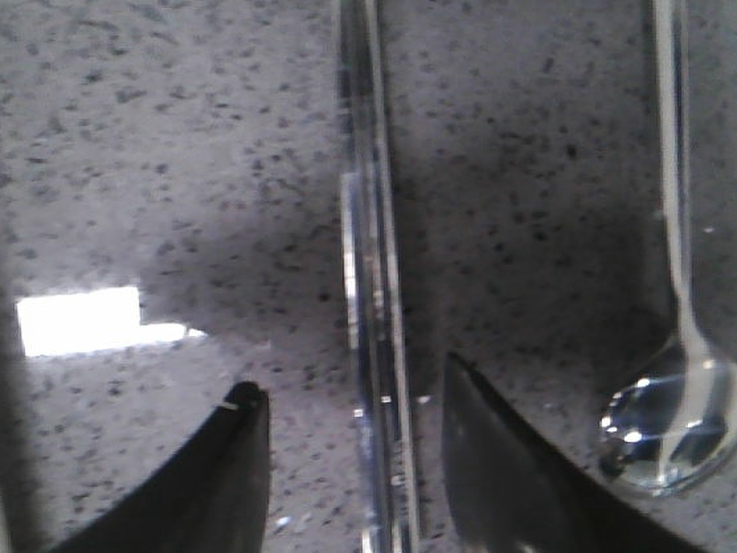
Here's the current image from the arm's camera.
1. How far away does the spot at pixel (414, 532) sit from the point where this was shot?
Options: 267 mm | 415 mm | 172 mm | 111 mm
172 mm
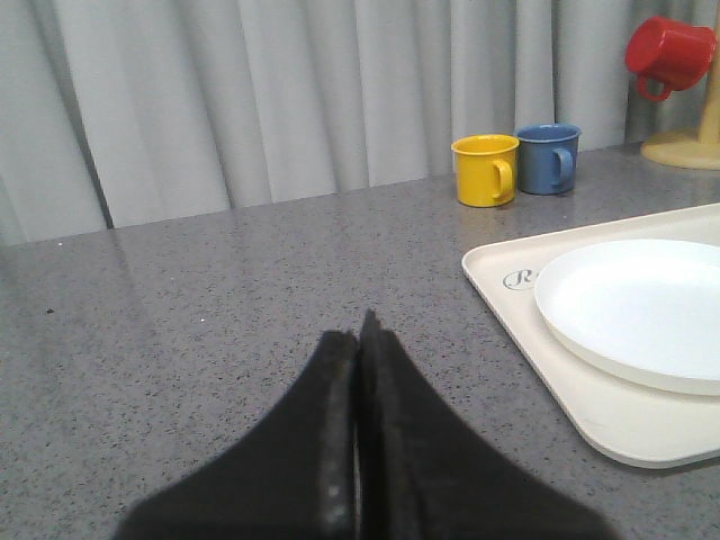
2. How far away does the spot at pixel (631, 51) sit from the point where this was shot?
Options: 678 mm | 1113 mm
678 mm
